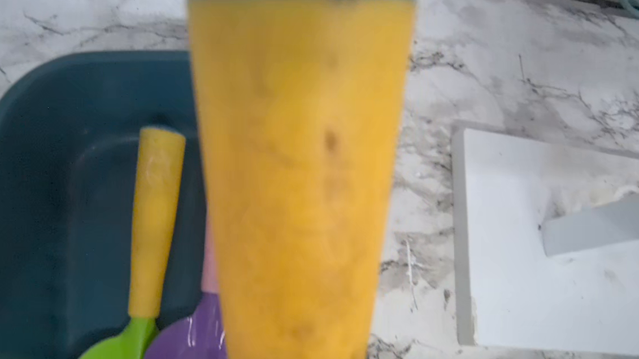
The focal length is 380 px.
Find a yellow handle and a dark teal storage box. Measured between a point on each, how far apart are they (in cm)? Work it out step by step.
Yellow handle: at (161, 150), depth ≈ 20.9 cm
Dark teal storage box: at (70, 115), depth ≈ 20.8 cm
Offset across the image ≈ 5.2 cm
Depth offset = 20.9 − 20.8 = 0.1 cm
Distance = √(offset across the image² + depth offset²) = √(5.2² + 0.1²) = 5.2 cm
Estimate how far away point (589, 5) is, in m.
0.373
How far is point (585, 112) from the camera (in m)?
0.340
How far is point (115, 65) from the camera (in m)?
0.191
